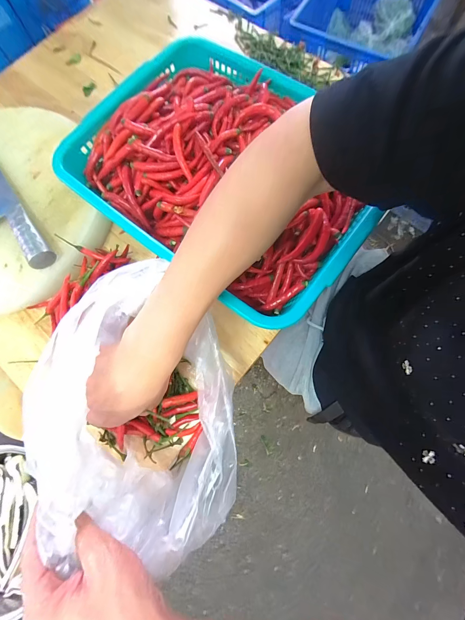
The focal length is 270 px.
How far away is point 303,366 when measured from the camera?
557 mm

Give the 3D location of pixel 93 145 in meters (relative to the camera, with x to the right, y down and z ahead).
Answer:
(-0.190, -0.225, 0.376)

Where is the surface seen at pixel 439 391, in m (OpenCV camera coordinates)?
(0.201, 0.079, 0.267)

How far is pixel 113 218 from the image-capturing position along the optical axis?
33.0 cm

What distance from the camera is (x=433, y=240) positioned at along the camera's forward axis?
10.48 inches

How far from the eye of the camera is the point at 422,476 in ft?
0.967

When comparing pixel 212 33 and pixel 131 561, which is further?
pixel 212 33

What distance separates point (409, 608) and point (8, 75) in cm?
181.9

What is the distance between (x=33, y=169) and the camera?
1.479 feet

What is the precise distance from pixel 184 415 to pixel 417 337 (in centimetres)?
29.2

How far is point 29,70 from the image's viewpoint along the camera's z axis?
571 mm

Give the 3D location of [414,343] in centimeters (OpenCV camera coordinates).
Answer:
(19.1, 3.5, 28.7)

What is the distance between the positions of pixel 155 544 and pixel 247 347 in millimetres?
236

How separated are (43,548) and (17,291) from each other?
33.5 centimetres

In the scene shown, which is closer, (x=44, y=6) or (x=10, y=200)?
(x=10, y=200)

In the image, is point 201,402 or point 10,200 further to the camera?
point 10,200

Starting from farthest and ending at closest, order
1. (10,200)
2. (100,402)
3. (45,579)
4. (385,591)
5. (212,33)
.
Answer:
(385,591) → (212,33) → (10,200) → (100,402) → (45,579)

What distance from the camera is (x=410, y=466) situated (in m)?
0.310

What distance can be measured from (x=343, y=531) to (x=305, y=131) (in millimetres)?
1284

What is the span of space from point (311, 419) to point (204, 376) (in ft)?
1.256

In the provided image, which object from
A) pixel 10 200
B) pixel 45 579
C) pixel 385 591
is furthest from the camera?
pixel 385 591

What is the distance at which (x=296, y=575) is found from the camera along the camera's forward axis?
935 mm

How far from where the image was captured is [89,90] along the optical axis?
0.541 metres
